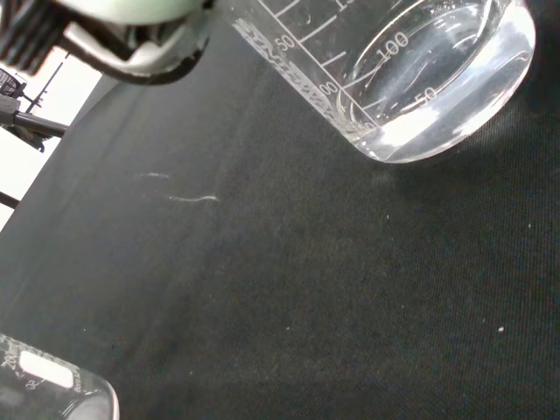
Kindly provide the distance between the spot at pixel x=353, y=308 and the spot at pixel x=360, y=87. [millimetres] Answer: 62 millimeters.
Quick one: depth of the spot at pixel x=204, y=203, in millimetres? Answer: 264 millimeters.
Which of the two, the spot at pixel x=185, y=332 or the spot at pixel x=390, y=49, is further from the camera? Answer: The spot at pixel x=185, y=332.
